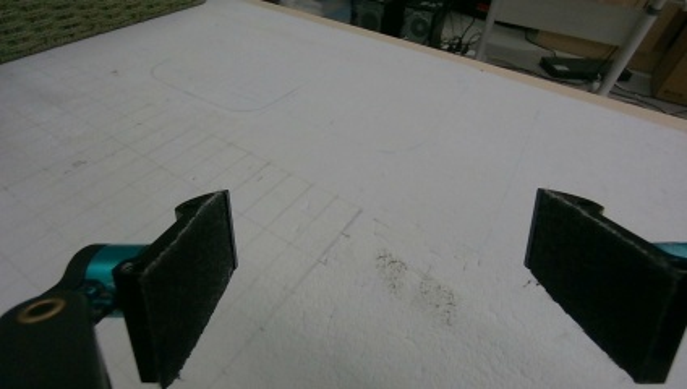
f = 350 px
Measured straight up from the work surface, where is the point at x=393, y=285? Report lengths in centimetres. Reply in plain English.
It's 0.0 cm up.
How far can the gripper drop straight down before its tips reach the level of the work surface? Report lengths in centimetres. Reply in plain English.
The drop is 8.2 cm.
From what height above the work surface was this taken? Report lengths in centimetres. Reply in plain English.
The camera is at 16.5 cm.
